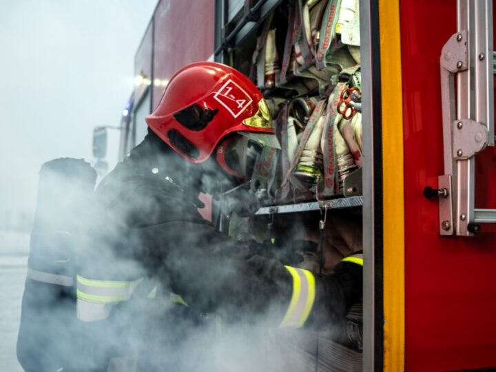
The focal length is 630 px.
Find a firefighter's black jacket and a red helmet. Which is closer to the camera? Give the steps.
Firefighter's black jacket: at (192, 249), depth ≈ 141.2 cm
Red helmet: at (210, 110), depth ≈ 172.6 cm
Comparison: 141.2 < 172.6
Closer: firefighter's black jacket
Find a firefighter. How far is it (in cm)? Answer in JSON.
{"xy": [184, 248], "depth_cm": 141.2}
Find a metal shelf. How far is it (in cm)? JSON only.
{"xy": [313, 205], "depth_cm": 178.6}
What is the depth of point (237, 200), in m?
2.03
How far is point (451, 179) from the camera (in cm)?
126.1
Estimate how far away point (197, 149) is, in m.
1.75
